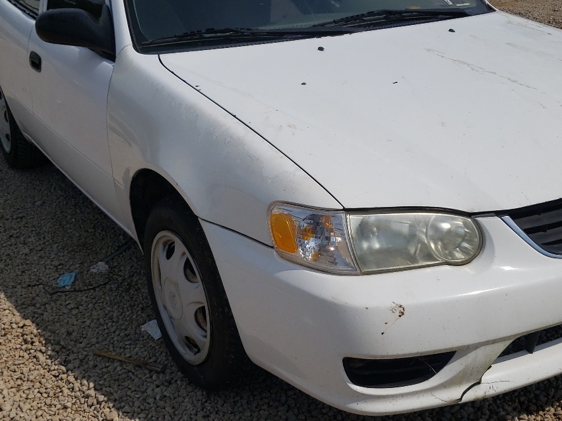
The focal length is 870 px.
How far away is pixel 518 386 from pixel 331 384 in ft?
1.82

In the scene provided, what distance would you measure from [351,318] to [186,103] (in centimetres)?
102

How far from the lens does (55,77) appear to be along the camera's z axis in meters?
3.99

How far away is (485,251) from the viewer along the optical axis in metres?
2.43

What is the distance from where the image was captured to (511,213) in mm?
2458

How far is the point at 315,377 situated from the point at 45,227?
264cm

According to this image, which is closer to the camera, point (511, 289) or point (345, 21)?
point (511, 289)

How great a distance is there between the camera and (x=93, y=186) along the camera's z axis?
3.87 meters

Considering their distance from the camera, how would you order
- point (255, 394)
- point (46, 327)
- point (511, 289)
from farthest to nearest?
1. point (46, 327)
2. point (255, 394)
3. point (511, 289)

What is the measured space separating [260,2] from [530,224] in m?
1.67

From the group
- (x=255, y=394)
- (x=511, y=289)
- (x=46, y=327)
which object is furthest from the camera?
(x=46, y=327)

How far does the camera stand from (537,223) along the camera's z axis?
2478 millimetres

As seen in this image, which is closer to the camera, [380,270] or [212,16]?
[380,270]

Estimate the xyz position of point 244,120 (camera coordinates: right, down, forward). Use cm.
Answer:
(-12, -29, 275)

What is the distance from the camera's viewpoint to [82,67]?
3.66m

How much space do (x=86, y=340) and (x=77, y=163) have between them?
33.9 inches

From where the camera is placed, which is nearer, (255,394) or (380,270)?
(380,270)

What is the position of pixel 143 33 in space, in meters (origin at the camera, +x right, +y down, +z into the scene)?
(-0.54, -0.69, 3.41)

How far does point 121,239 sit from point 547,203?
8.47ft

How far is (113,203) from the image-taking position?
11.9 feet

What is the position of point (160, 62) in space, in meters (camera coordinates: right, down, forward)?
(-0.45, -0.55, 3.23)

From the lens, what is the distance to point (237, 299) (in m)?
2.65

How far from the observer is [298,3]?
368cm
